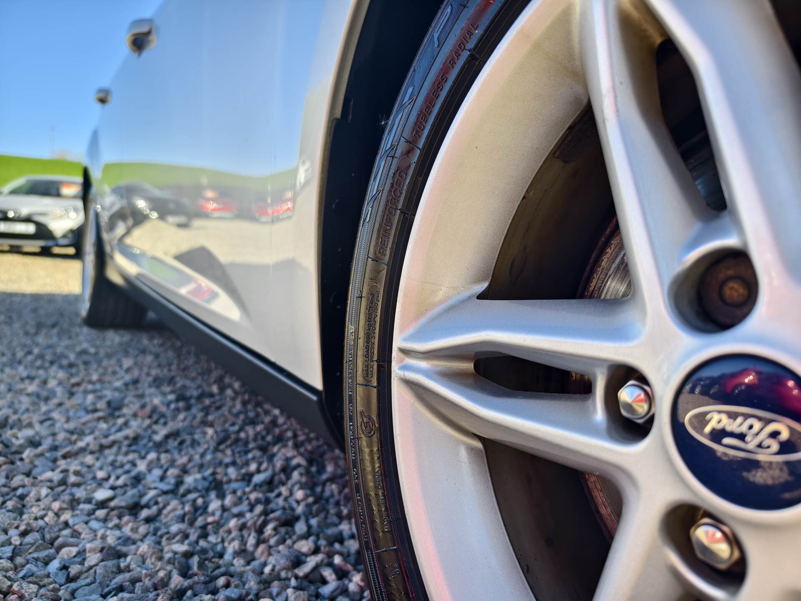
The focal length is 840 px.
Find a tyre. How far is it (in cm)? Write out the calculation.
Position in the image: (101, 288)
Endpoints: (86, 209), (115, 326)
Apparent size = √((115 − 86)² + (326 − 209)²) = 121 px
Physical size ≈ 59.5 cm
Distance from the camera = focal length × physical size ÷ apparent size = 840 × 59.5 ÷ 121 = 413.1 cm
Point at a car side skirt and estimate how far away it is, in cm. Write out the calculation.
Position in the image: (238, 360)
Endpoints: (107, 268), (340, 437)
Apparent size = √((340 − 107)² + (437 − 268)²) = 288 px
Physical size ≈ 70.7 cm
Distance from the camera = focal length × physical size ÷ apparent size = 840 × 70.7 ÷ 288 = 206.2 cm
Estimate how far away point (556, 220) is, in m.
1.461
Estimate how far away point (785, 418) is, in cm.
112.5
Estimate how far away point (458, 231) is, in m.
1.459
